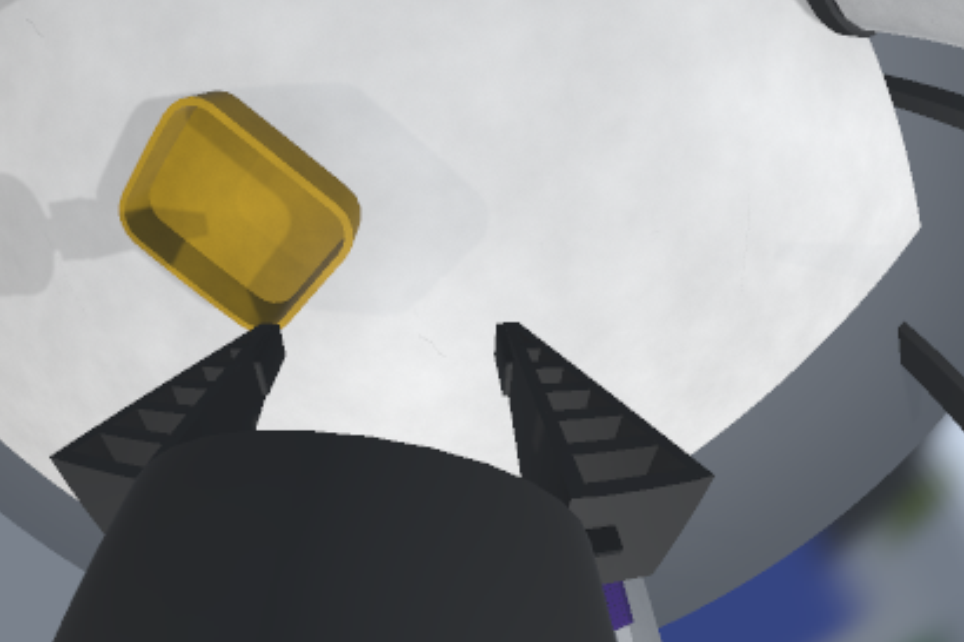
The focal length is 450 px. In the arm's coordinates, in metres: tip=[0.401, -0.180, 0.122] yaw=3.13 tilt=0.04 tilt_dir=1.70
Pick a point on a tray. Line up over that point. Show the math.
Tray: at (238, 210)
Where the gripper would land: (403, 211)
Offset right in the picture ~ -0.092 m
Offset up in the picture ~ 0.006 m
Picture right, in the arm's axes = (cos(yaw), sin(yaw)) = (cos(3.13), sin(3.13)) = (-1.000, 0.012)
Picture up, in the arm's axes = (-sin(yaw), cos(yaw)) = (-0.012, -1.000)
Move = offset right * picture right + offset up * picture up = -0.092 * (-1.000, 0.012) + 0.006 * (-0.012, -1.000) = (0.092, -0.007) m
Target = tip + move = (0.401, -0.180) + (0.092, -0.007) = (0.493, -0.187) m
Distance to move = sqrt(0.092**2 + (-0.007)**2) = 0.092 m
Already lined up (within 0.02 m)? 0.092 >= 0.02, so no
